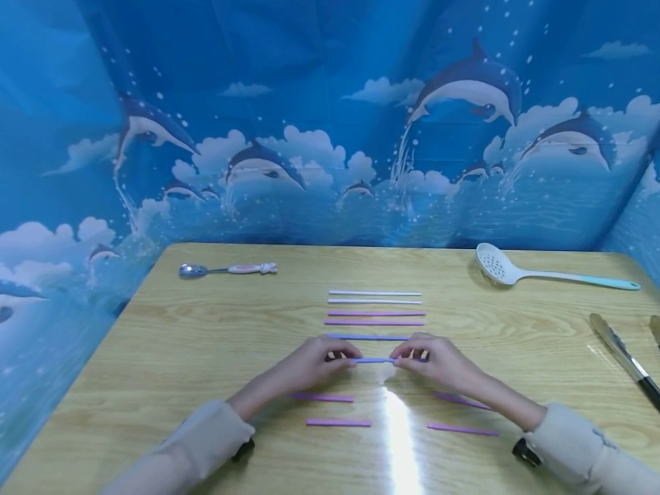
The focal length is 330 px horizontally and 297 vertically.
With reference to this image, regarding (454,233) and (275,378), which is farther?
(454,233)

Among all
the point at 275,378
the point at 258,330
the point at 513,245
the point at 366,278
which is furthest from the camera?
the point at 513,245

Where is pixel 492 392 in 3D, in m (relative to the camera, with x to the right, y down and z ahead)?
(0.191, 0.190, 0.374)

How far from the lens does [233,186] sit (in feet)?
2.189

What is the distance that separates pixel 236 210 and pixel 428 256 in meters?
0.422

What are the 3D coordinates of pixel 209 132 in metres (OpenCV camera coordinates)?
(-0.215, -0.227, 0.599)

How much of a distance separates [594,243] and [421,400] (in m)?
0.581

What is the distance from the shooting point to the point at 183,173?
0.654 m

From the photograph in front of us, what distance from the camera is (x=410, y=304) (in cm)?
58.9

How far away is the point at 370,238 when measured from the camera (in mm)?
728

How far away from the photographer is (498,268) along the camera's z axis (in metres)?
0.622

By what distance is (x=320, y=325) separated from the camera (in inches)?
22.42

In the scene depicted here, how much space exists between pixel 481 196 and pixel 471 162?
0.122 meters

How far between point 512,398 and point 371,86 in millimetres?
506

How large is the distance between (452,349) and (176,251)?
588 millimetres

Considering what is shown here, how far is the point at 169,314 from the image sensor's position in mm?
604

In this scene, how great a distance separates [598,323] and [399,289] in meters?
0.337

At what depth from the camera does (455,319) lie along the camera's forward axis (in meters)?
0.561

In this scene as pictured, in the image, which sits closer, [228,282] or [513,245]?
[228,282]

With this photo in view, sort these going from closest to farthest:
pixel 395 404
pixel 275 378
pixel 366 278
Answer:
pixel 275 378 → pixel 395 404 → pixel 366 278

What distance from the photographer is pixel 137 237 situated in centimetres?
61.6

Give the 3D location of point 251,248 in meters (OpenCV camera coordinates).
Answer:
(-0.170, 0.003, 0.720)

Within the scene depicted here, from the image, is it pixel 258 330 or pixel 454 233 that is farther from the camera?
pixel 454 233
